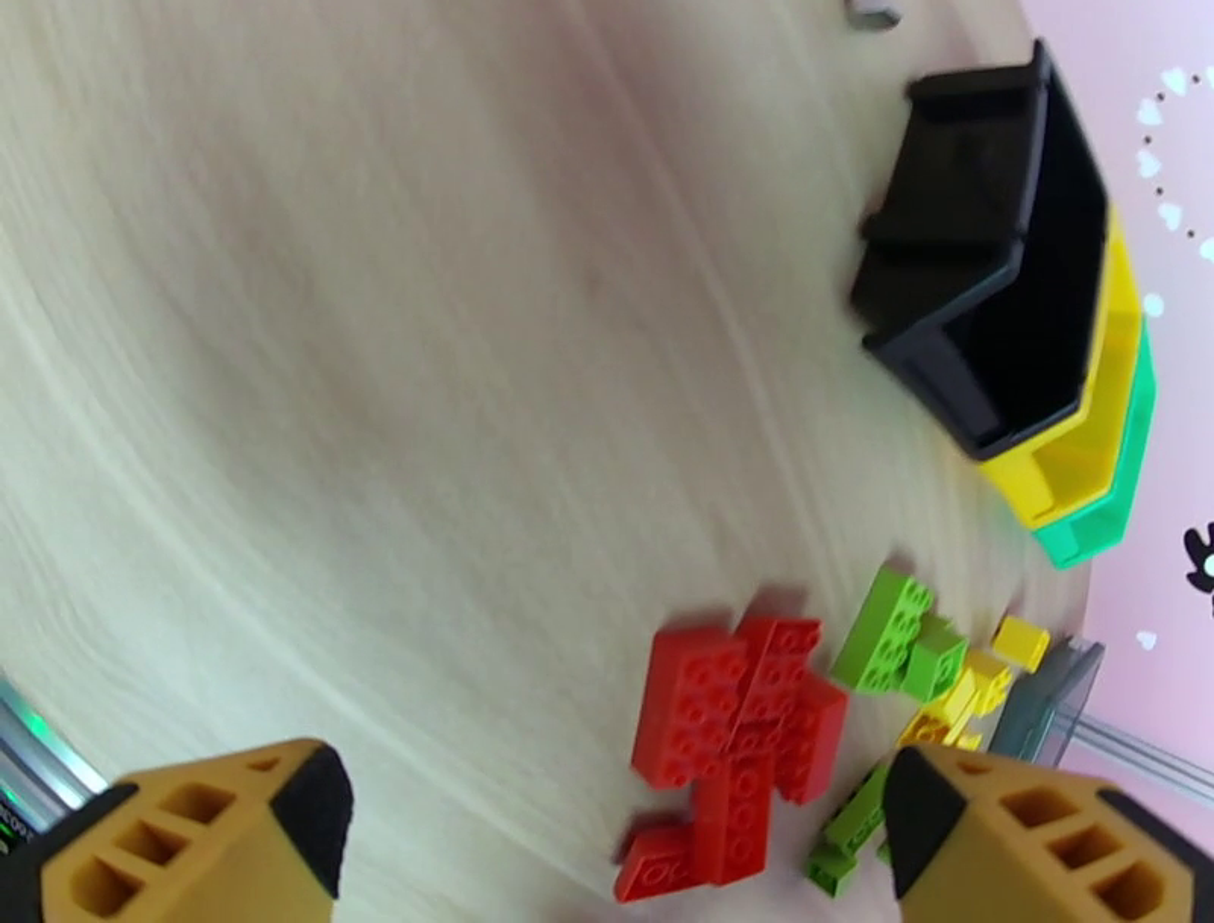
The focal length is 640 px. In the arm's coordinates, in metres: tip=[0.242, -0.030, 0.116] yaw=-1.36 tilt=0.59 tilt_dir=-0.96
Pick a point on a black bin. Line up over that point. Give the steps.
Black bin: at (985, 260)
Where the gripper would land: (419, 553)
Gap right in the image ~ 0.181 m
Gap up in the image ~ 0.096 m
Image right, in the arm's axes = (cos(yaw), sin(yaw)) = (cos(-1.36), sin(-1.36)) = (0.209, -0.978)
Image up, in the arm's axes = (-sin(yaw), cos(yaw)) = (0.978, 0.209)
Move = gap right * image right + gap up * image up = 0.181 * (0.209, -0.978) + 0.096 * (0.978, 0.209) = (0.132, -0.157) m
Goal = tip + move = (0.242, -0.030) + (0.132, -0.157) = (0.374, -0.187) m
Distance to move = sqrt(0.132**2 + (-0.157)**2) = 0.205 m
Already lined up (within 0.02 m)? 0.205 >= 0.02, so no
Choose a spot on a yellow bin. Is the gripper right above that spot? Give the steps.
Yellow bin: at (1087, 439)
Where the gripper would land: (419, 553)
Gap right in the image ~ 0.393 m
Gap up in the image ~ 0.010 m
Image right, in the arm's axes = (cos(yaw), sin(yaw)) = (cos(-1.36), sin(-1.36)) = (0.209, -0.978)
Image up, in the arm's axes = (-sin(yaw), cos(yaw)) = (0.978, 0.209)
Move = gap right * image right + gap up * image up = 0.393 * (0.209, -0.978) + 0.010 * (0.978, 0.209) = (0.092, -0.382) m
Goal = tip + move = (0.242, -0.030) + (0.092, -0.382) = (0.334, -0.412) m
Distance to move = sqrt(0.092**2 + (-0.382)**2) = 0.393 m
Lined up (within 0.02 m)? 0.393 >= 0.02, so no
